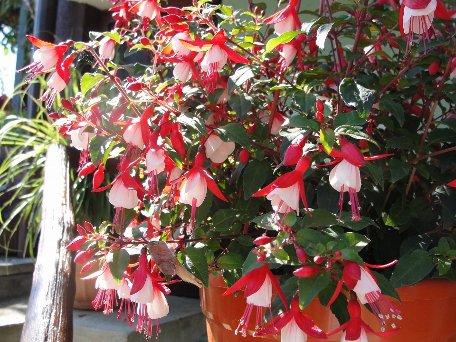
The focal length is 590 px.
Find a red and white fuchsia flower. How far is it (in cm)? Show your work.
Pixel: (256, 296)
Endpoints: (244, 336), (265, 263)
Size in the image = sqrt((265 - 244)^2 + (336 - 263)^2) = 76 px
Actual size: about 5.9 cm
Depth = focal length * actual size / size in the image = 590 * 5.9 / 76 = 45.8 cm
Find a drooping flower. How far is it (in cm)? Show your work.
Pixel: (197, 186)
Endpoints: (190, 232), (203, 146)
Size in the image = sqrt((203 - 190)^2 + (232 - 146)^2) = 87 px
Actual size: about 7.5 cm
Depth = focal length * actual size / size in the image = 590 * 7.5 / 87 = 50.9 cm
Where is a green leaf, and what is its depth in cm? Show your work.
Pixel: (412, 269)
Endpoints: (391, 283), (430, 256)
Size in the image = sqrt((430 - 391)^2 + (283 - 256)^2) = 47 px
Actual size: about 4.2 cm
Depth = focal length * actual size / size in the image = 590 * 4.2 / 47 = 52.7 cm
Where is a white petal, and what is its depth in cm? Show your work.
Pixel: (262, 295)
Endpoints: (255, 304), (271, 282)
Size in the image = sqrt((271 - 255)^2 + (304 - 282)^2) = 27 px
Actual size: about 2.1 cm
Depth = focal length * actual size / size in the image = 590 * 2.1 / 27 = 45.9 cm
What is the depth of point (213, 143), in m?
0.548
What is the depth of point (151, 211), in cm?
62.5
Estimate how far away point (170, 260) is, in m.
0.519
